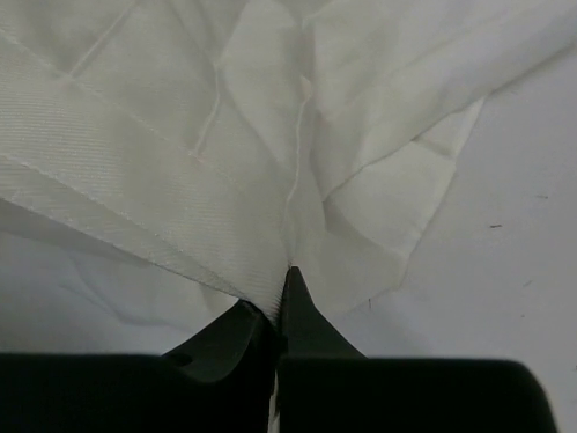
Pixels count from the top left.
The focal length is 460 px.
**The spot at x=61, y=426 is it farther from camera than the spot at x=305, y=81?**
No.

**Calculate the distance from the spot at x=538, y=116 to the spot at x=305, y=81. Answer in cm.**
About 15.0 cm.

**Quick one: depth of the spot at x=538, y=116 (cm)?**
About 28.4 cm.

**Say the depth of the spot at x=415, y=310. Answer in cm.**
About 30.6 cm.

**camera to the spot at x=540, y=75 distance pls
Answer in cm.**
About 28.0 cm.

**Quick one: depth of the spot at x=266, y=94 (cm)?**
About 27.0 cm.

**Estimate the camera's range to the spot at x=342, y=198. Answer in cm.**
About 29.1 cm.

